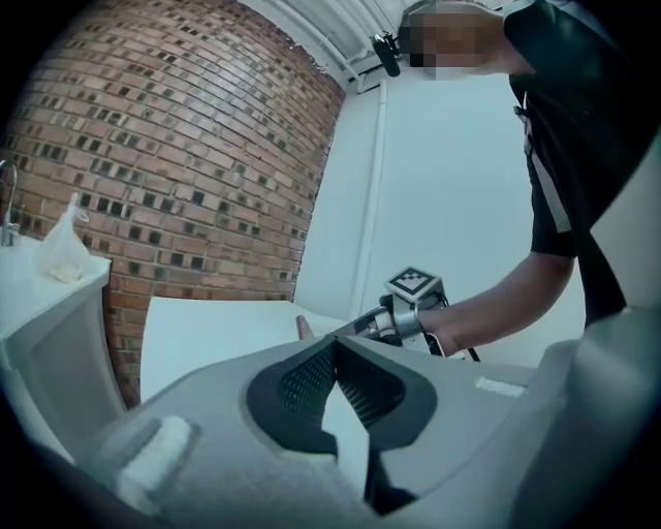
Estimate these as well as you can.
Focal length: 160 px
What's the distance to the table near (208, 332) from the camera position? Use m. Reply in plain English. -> Around 0.302 meters.
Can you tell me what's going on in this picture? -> A person in dark short-sleeved clothing reaches out with a handheld device topped by a patterned marker cube, in a room with a brick wall, white surfaces and a tied plastic bag on a counter.
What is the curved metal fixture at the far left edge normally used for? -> It looks like a faucet, which is normally used to supply running water at a sink.
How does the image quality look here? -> Fisheye-distorted, slightly soft, with dark corners and a cool tint.
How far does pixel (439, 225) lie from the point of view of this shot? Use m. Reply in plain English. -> It's about 0.466 meters away.
